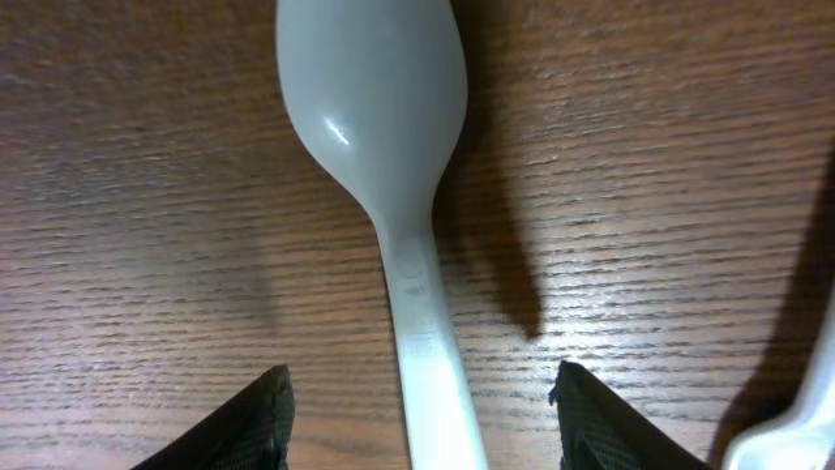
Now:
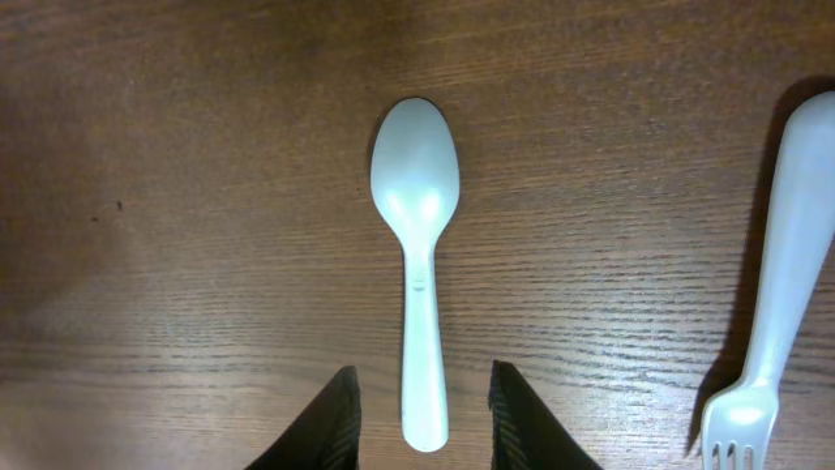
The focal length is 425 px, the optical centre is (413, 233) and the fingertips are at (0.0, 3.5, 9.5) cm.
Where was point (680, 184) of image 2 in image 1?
[722, 97]
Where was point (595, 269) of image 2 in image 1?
[572, 254]
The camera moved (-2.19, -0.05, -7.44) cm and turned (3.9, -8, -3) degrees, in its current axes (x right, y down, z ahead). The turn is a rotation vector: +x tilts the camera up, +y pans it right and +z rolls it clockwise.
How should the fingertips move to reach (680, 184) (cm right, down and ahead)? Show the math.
Match in image 1: (722, 97)
Lens distortion: small
Corrected for the turn = (722, 97) rotated by (-3.9, 8, 3) degrees = (823, 133)
Disparity in x = 823 − 680 = 143 px
Pixels from centre = 823 − 413 = 410 px
Depth = (focal length × move right − pixels from centre × move ahead) ÷ disparity = (425 × (-2.19) − 410 × (-7.44)) ÷ 143 = (-930.75 − (-3050.4)) ÷ 143 = 2119.65 ÷ 143 = 14.8 cm
Right of the camera = (x − centre x) × depth ÷ focal length = (680 − 413) × 14.8 ÷ 425 = 9.3 cm
Down from the camera = (y − centre y) × depth ÷ focal length = (184 − 233) × 14.8 ÷ 425 = -1.7 cm
From the fingertips = (right, down, depth) − fingertips = (9.3, -1.7, 14.8) − (0.0, 3.5, 9.5) = (9.3, -5.2, 5.3) cm
Between the fingers? no
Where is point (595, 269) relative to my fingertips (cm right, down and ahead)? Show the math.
Match in image 1: (572, 254)
Lens distortion: small
Corrected for the turn = (572, 254) rotated by (-3.9, 8, 3) degrees = (643, 296)
Disparity in x = 643 − 595 = 48 px
Pixels from centre = 643 − 413 = 230 px
Depth = (focal length × move right − pixels from centre × move ahead) ÷ disparity = (425 × (-2.19) − 230 × (-7.44)) ÷ 48 = (-930.75 − (-1711.2)) ÷ 48 = 780.45 ÷ 48 = 16.3 cm
Right of the camera = (x − centre x) × depth ÷ focal length = (595 − 413) × 16.3 ÷ 425 = 7.0 cm
Down from the camera = (y − centre y) × depth ÷ focal length = (269 − 233) × 16.3 ÷ 425 = 1.4 cm
From the fingertips = (right, down, depth) − fingertips = (7.0, 1.4, 16.3) − (0.0, 3.5, 9.5) = (7.0, -2.1, 6.8) cm
Between the fingers? no
